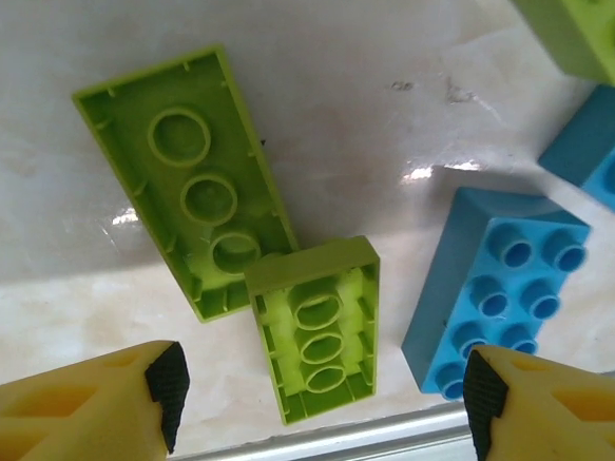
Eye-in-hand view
(1) If the metal rail at column 359, row 435 and the blue lego at column 497, row 292 were towed in a line straight toward the camera, would the blue lego at column 497, row 292 be in front? Return JSON.
Solution: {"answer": "yes"}
(2) With left and right reversed by mistake, which of the lime green lego at column 318, row 328 or the longer lime lego at column 185, row 180 would be picked as 'the one on the left'? Return JSON.
Solution: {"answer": "the lime green lego"}
(3) Would a depth camera at this viewpoint give the longer lime lego at column 185, row 180 a greater depth reading than the metal rail at column 359, row 435? Return JSON.
Solution: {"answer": "no"}
(4) If some code reports x(the longer lime lego at column 185, row 180) < x(the lime green lego at column 318, row 328) for this photo, which way across the image, left or right, does its x-axis run? Return JSON.
Solution: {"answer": "right"}
(5) Tapping the metal rail at column 359, row 435 on its left side as the camera sees it: will that move the metal rail at column 359, row 435 away from the blue lego at column 497, row 292? Return JSON.
Solution: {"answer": "no"}
(6) If the gripper is at the image centre, which way, left or right, must it move in the image to reach the blue lego at column 497, row 292? Return JSON.
Solution: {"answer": "right"}
